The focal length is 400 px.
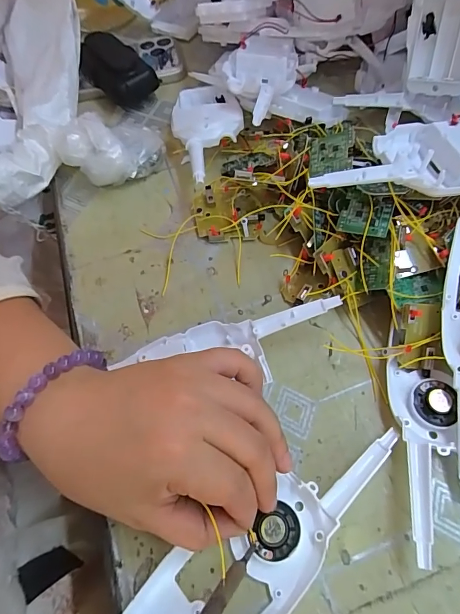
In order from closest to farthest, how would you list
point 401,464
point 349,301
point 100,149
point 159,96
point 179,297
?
point 401,464 < point 349,301 < point 179,297 < point 100,149 < point 159,96

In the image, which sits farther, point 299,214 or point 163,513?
point 299,214

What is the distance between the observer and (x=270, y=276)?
0.298 metres

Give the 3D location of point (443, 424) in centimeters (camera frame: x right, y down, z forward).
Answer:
(12.7, 7.0, 22.7)

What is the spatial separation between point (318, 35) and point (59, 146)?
27.3cm

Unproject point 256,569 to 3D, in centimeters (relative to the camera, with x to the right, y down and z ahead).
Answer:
(1.5, 13.8, 21.1)

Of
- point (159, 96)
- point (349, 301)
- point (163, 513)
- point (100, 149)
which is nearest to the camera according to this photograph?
point (163, 513)

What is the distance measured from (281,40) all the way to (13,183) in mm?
274

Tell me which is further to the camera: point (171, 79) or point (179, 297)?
point (171, 79)

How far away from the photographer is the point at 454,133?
255 millimetres

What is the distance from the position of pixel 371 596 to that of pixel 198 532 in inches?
3.79

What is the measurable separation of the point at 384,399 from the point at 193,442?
0.134 m

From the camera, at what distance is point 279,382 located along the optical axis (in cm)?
26.0

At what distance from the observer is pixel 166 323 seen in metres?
0.289

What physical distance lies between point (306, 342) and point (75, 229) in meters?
0.216

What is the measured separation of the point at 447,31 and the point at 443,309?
0.233 metres

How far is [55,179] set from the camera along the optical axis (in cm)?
37.4

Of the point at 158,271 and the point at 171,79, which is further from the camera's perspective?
the point at 171,79

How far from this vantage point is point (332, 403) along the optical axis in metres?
0.251

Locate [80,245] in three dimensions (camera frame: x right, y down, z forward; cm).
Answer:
(-12.2, -5.1, 33.6)

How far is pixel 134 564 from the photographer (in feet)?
0.727

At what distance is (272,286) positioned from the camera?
0.967ft

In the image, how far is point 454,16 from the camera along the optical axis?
11.37 inches
